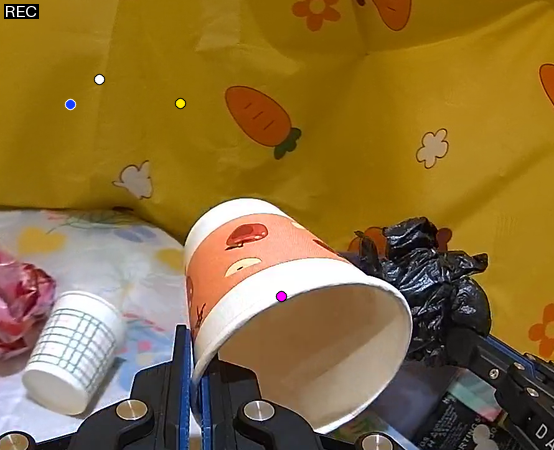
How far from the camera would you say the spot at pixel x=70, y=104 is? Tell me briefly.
It's 14.8 in away.
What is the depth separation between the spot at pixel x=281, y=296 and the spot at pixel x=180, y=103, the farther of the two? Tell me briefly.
That's about 17.1 in.
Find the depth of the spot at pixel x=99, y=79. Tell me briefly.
It's roughly 14.6 in from the lens.
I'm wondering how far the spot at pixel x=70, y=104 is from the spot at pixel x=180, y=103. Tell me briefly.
Roughly 7.3 in in a straight line.
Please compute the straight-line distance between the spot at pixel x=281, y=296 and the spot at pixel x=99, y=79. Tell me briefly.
I'd say 15.2 in.
